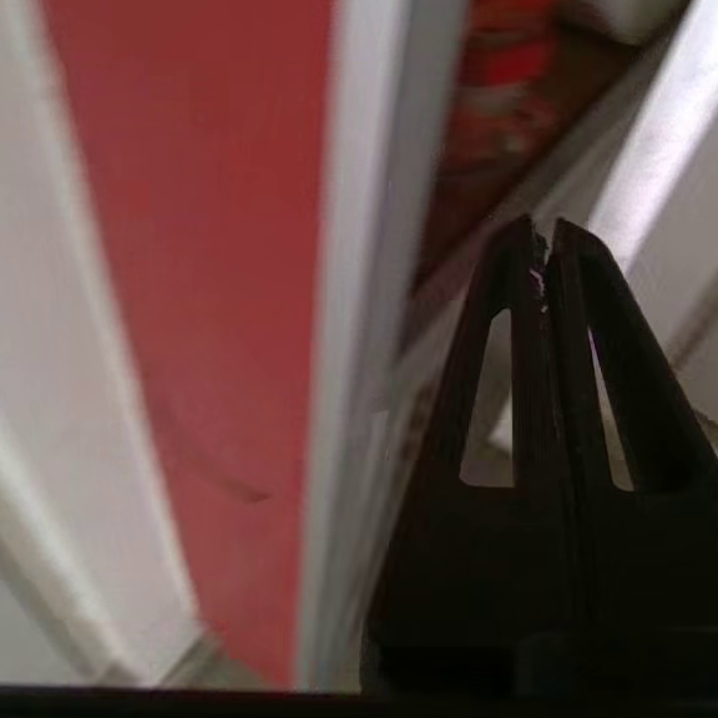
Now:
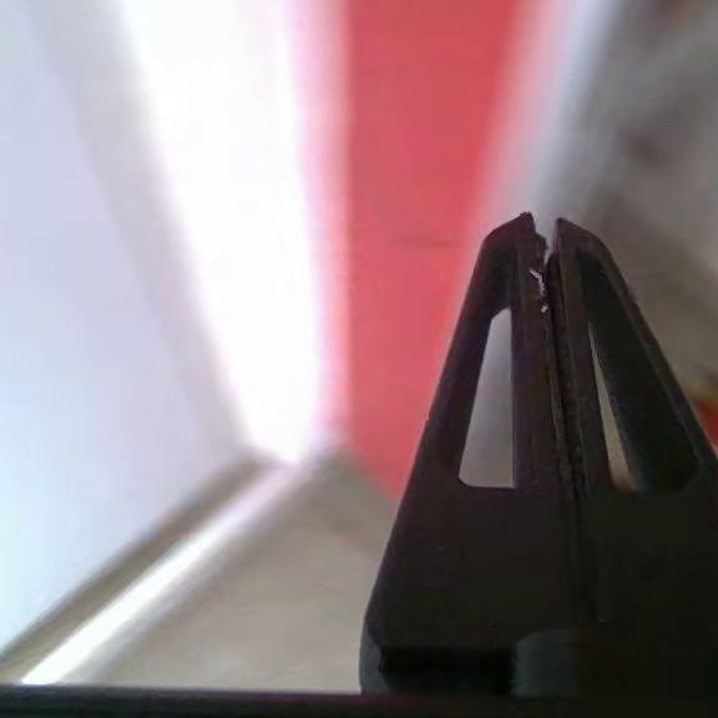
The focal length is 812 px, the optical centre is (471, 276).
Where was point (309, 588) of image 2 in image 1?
out of view
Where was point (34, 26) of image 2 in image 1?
out of view
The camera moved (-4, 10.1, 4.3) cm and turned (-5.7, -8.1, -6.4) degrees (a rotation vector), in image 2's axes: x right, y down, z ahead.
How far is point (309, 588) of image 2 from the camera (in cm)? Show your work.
In image 1: out of view, so can't triangulate
Depth ≈ 114.2 cm
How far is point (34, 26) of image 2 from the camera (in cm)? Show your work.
In image 1: out of view, so can't triangulate
Depth ≈ 37.6 cm
